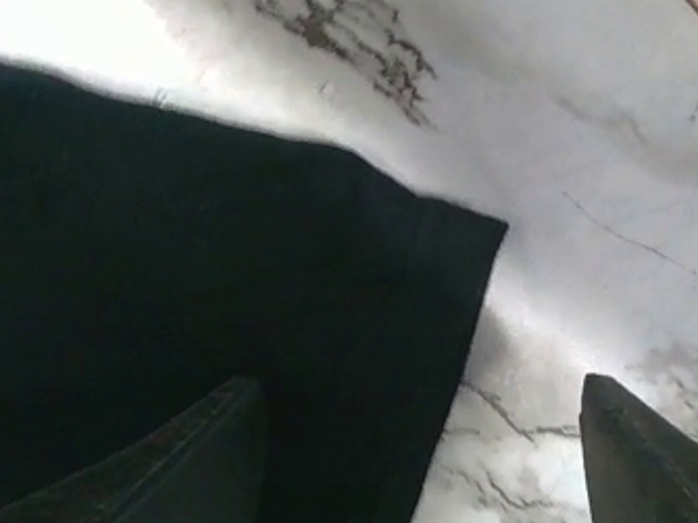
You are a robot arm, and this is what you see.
### Give me the depth of pixel <126, 394>. A rough figure will do.
15 centimetres

### Taking depth into account, what's the distance between pixel <403, 117> and pixel <357, 319>? A rough figure will do.
4 centimetres

### I need the actual distance from pixel <557, 65> to pixel <413, 113>, not the on-screen one. A rough figure will do.
3 centimetres

### What's the distance to pixel <413, 113> from the camera position? A rough figure will do.
16 centimetres

### If I'm looking through this camera, how far away is pixel <121, 190>? A rough figure will do.
15 centimetres

### Give the depth of pixel <357, 319> relative to the camera. A rough figure will do.
16 centimetres

### How far from the camera would you say pixel <557, 65> is? A rough figure will do.
16 centimetres

### Compute the depth of pixel <403, 117> in camera coordinates. A rough figure will do.
16 centimetres

